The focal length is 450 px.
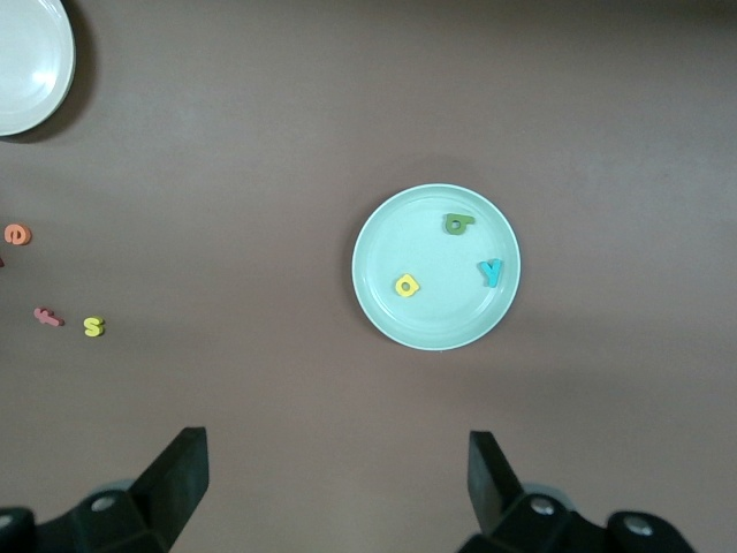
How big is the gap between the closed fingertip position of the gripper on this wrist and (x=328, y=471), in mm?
480

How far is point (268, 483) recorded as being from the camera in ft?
1.975

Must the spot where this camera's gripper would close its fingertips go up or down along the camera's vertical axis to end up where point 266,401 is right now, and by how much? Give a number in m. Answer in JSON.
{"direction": "down", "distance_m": 0.101}

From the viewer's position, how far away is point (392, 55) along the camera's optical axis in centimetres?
51.1

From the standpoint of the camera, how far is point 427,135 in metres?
0.525

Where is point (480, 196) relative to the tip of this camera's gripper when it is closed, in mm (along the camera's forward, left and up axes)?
(347, -136, 154)

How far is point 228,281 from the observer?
0.557 m

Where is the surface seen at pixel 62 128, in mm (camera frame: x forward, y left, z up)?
(530, 371, 180)

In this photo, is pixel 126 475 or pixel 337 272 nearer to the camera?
pixel 337 272

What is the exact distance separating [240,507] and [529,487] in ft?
1.294

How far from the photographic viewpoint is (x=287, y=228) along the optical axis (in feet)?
1.789

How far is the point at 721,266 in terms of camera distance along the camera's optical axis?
545 millimetres

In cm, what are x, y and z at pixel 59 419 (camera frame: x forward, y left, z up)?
(59.2, 41.9, -19.0)

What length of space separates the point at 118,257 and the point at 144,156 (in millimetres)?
131

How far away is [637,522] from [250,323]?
515 millimetres

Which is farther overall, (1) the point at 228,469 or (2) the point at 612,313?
(1) the point at 228,469

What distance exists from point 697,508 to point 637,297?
1.015ft

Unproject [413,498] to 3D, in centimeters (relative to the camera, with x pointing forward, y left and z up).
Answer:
(60.2, -5.8, -29.8)

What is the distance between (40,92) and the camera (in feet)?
1.693

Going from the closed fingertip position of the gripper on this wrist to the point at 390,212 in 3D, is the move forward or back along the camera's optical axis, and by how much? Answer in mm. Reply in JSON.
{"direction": "forward", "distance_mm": 365}

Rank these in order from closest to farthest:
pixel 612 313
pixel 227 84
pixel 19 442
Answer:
pixel 227 84, pixel 612 313, pixel 19 442

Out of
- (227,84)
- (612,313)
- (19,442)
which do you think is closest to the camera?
(227,84)

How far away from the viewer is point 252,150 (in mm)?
531

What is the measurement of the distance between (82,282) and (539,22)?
635 millimetres

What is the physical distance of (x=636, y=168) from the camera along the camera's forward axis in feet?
1.732

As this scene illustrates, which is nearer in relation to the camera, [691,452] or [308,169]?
[308,169]

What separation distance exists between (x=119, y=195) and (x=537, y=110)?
51.3 cm
